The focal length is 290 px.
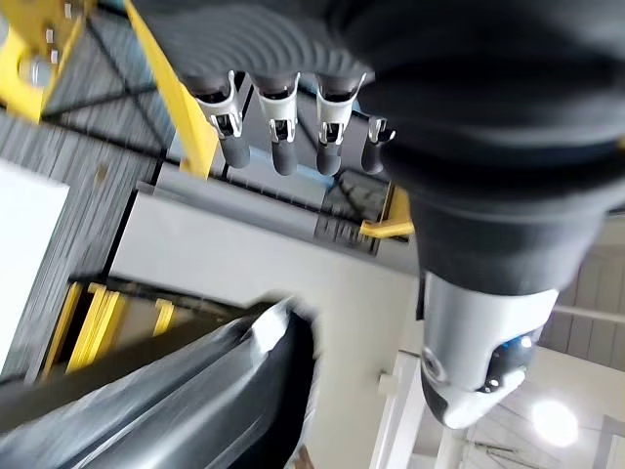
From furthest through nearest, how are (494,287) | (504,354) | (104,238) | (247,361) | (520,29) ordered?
(104,238) → (247,361) → (504,354) → (494,287) → (520,29)

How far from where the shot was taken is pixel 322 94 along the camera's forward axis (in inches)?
5.62

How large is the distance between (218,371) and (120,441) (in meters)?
0.06

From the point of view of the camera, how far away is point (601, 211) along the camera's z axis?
61 millimetres

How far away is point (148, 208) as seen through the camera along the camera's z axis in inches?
79.69

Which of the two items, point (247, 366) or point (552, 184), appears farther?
point (247, 366)

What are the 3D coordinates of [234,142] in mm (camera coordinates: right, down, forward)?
(-49, -57, 167)

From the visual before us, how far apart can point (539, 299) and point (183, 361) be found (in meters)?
0.18

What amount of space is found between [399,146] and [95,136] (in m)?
1.10

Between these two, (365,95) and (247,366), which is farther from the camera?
(247,366)

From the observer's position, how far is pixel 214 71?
0.09 metres

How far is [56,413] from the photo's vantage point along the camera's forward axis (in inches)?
4.75

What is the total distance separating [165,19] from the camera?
74 mm

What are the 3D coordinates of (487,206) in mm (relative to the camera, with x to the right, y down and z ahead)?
(34, -8, 61)

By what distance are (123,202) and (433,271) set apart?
2.42 m

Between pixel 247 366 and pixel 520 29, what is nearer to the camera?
pixel 520 29

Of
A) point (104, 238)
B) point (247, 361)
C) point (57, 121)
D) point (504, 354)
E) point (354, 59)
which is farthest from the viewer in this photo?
point (104, 238)

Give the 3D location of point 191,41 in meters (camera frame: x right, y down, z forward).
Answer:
(-0.034, -0.053, 0.078)

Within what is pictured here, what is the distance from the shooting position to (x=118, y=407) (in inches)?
5.63

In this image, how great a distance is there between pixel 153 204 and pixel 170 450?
7.150 feet

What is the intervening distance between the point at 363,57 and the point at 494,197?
0.125ft

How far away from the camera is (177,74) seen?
0.315 ft

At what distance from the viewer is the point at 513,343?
0.12 meters
